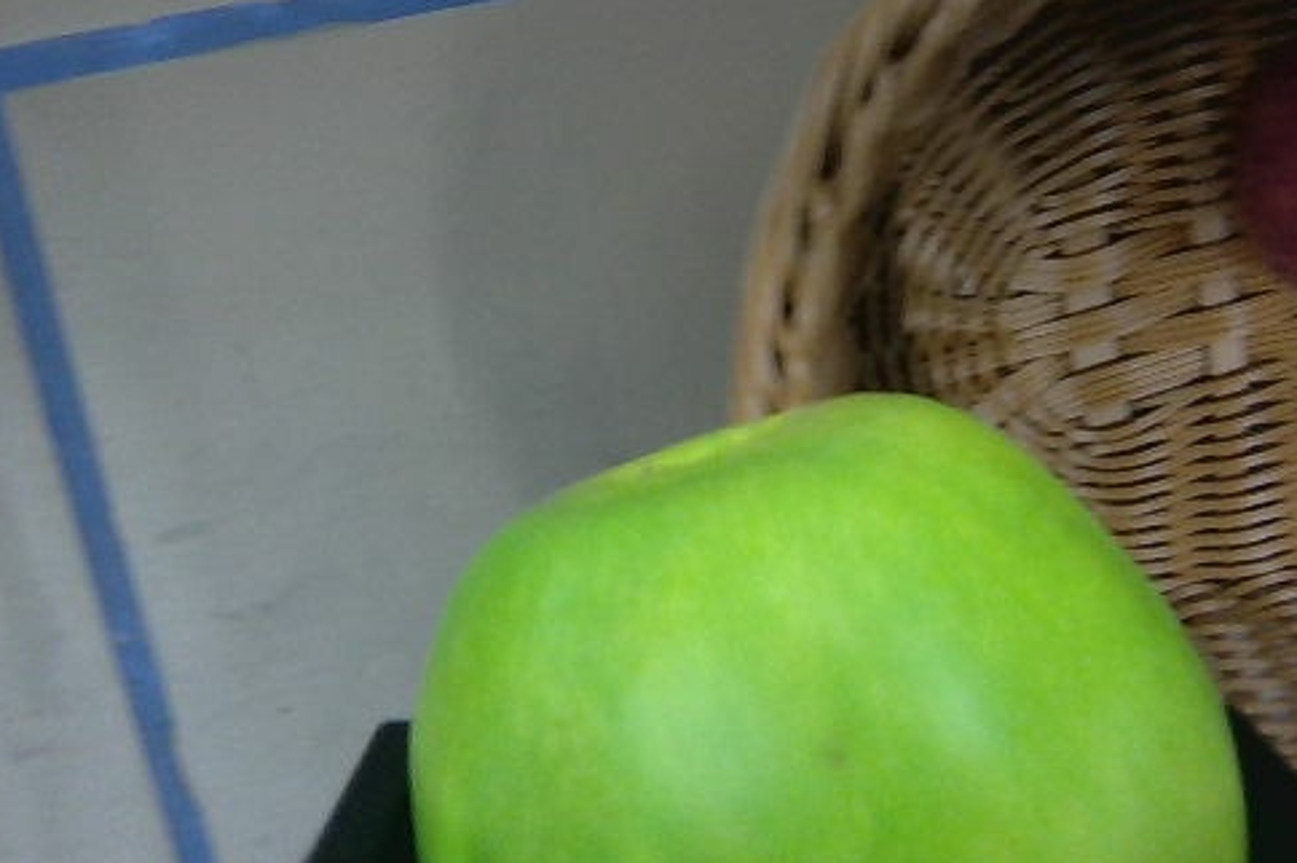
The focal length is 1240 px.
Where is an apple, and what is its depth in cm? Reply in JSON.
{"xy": [815, 674], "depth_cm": 13.2}
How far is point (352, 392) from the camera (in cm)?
30.6
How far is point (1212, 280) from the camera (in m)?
0.31
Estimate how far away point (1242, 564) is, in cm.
32.9
